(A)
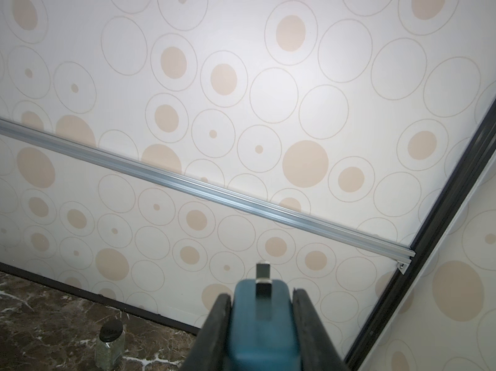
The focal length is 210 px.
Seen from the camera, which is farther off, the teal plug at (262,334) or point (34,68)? point (34,68)
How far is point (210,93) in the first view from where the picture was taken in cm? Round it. Point (210,93) in the first view sits about 46 cm away.
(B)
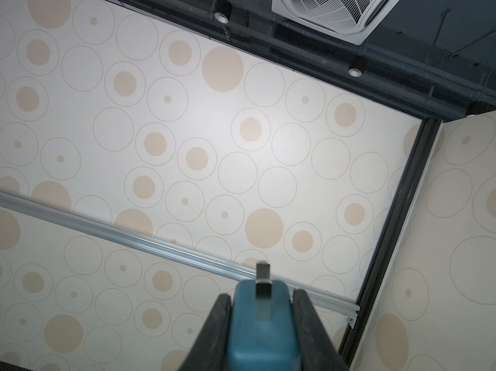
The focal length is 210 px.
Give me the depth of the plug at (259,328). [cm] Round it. About 7 cm from the camera.
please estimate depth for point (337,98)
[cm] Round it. I'd estimate 52 cm.
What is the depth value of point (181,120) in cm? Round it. It's about 54 cm away.
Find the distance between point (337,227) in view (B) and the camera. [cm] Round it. Depth: 56 cm.
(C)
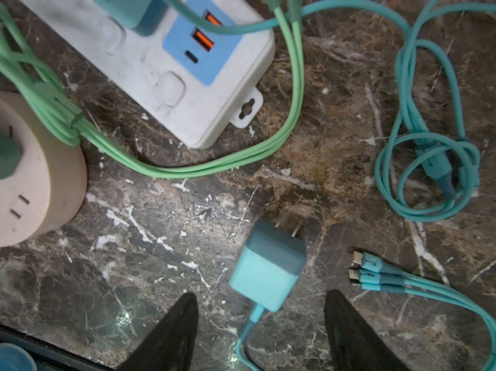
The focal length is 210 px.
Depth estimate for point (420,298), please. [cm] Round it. 16 cm, roughly.
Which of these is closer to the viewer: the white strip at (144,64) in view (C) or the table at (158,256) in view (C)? The white strip is in front.
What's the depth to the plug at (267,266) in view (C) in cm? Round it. Estimated at 13 cm.
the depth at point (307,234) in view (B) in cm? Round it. Its depth is about 56 cm.
